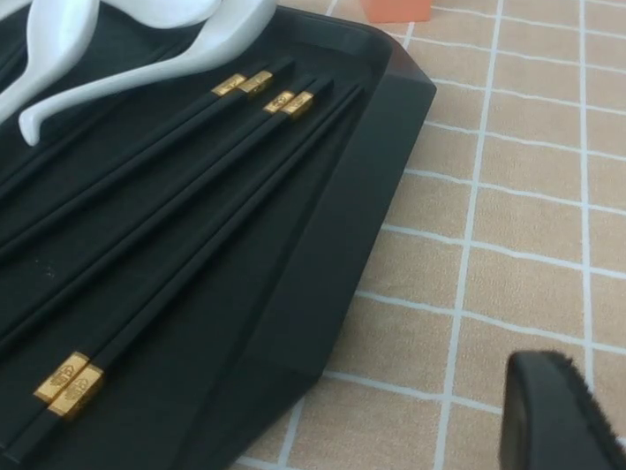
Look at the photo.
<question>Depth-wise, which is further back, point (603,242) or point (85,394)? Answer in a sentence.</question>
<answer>The more distant is point (603,242).</answer>
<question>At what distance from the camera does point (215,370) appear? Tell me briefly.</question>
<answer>27.5cm from the camera.</answer>
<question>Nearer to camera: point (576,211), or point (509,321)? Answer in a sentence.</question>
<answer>Point (509,321) is closest.</answer>
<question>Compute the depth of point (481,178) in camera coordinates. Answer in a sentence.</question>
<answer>It's roughly 36.3cm from the lens.</answer>
